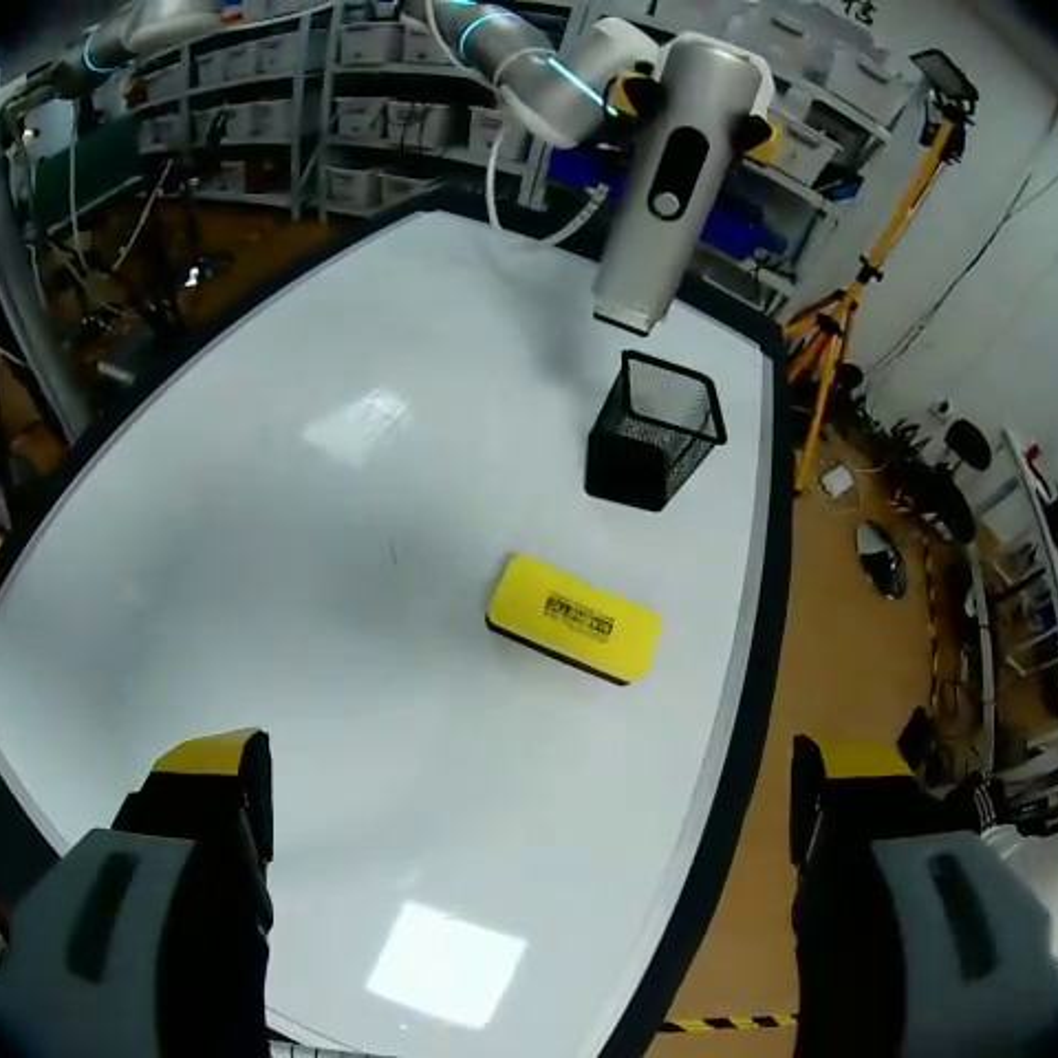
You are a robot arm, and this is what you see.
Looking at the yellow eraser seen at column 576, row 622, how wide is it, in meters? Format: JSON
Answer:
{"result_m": 0.051}
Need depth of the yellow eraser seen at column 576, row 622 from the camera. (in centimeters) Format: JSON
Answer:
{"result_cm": 29.0}
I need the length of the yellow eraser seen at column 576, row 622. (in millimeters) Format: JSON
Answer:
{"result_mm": 111}
